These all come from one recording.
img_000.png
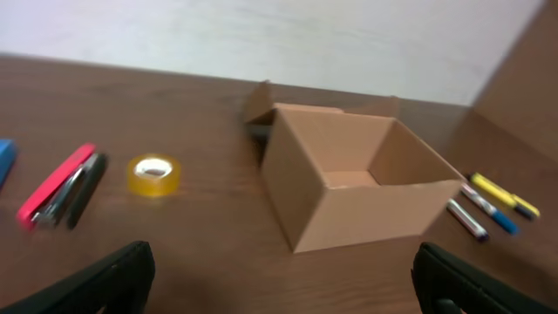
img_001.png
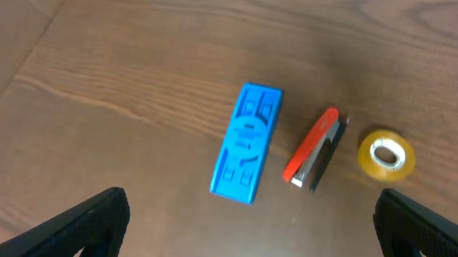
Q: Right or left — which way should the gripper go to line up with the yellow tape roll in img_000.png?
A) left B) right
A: A) left
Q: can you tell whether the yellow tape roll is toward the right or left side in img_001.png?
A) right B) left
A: A) right
